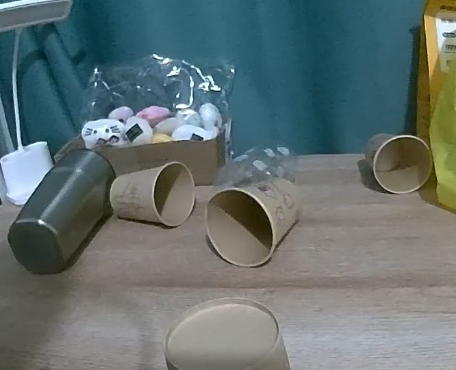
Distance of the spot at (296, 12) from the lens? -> Depth: 585 mm.
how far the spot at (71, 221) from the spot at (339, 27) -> They're about 427 mm apart.
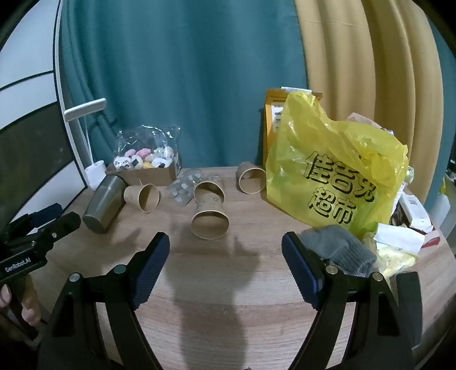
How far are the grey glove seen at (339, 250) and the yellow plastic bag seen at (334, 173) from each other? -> 157 mm or so.
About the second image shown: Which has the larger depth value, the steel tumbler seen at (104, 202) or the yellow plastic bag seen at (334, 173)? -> The steel tumbler lies farther out.
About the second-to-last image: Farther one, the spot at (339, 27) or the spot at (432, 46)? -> The spot at (339, 27) is further away.
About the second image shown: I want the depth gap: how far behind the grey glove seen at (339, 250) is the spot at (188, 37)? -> 145 mm behind.
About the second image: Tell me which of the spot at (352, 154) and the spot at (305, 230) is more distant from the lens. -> Looks like the spot at (305, 230).
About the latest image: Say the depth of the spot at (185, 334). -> Around 182 mm.
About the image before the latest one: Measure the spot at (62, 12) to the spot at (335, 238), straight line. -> I get 514 mm.
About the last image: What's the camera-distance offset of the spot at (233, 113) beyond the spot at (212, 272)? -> It's 201 mm farther away.
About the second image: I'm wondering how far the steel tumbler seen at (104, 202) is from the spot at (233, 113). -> It's about 424 mm.
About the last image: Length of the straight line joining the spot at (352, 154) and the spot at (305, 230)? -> It comes to 180 mm.
